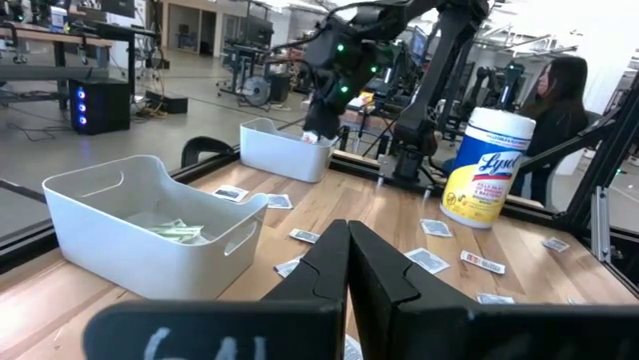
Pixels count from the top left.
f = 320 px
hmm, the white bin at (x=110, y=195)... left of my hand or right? Left.
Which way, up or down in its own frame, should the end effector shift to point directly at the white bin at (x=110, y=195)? Down.
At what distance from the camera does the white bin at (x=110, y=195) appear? 38.4 centimeters.
